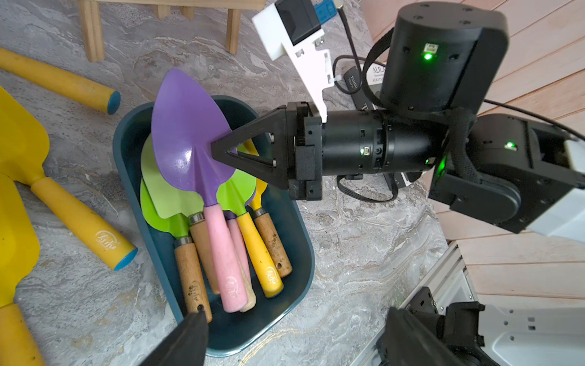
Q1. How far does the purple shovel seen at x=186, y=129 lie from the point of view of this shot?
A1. roughly 20.4cm

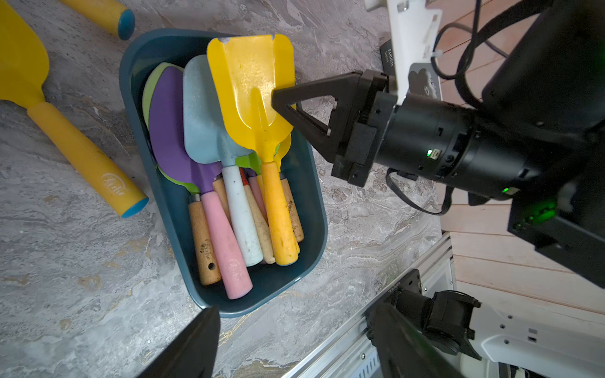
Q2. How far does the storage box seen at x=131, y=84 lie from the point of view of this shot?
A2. roughly 16.1cm

